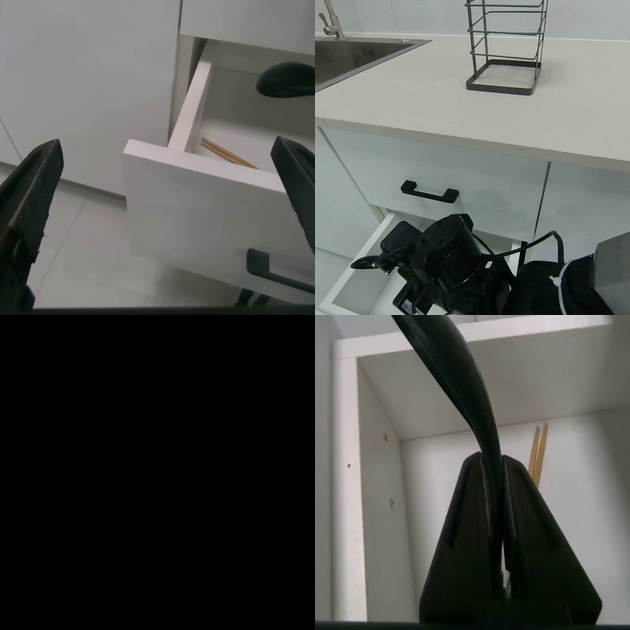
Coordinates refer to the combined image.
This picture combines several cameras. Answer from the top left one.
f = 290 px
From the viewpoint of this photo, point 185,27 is 378 mm away.
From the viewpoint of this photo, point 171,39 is 394 mm away.
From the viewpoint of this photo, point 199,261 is 356 mm away.
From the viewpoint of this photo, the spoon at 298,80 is 253 mm away.
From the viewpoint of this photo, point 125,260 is 803 mm away.
